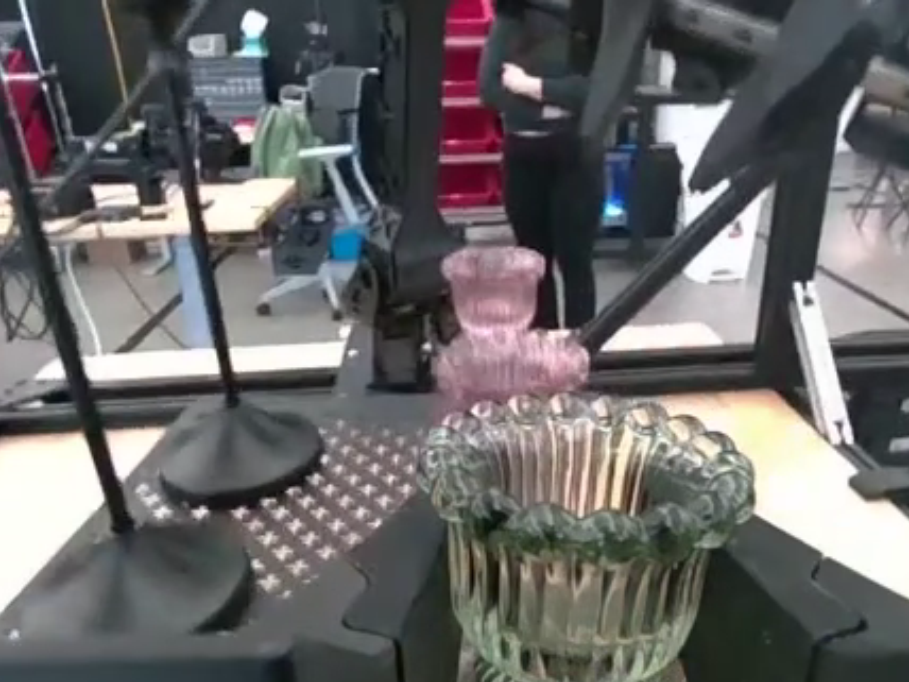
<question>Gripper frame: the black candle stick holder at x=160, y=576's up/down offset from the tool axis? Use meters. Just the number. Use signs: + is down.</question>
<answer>0.073</answer>
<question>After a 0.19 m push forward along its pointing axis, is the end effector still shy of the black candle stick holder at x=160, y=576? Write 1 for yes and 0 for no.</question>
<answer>0</answer>
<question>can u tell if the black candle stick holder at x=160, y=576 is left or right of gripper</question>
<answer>left</answer>
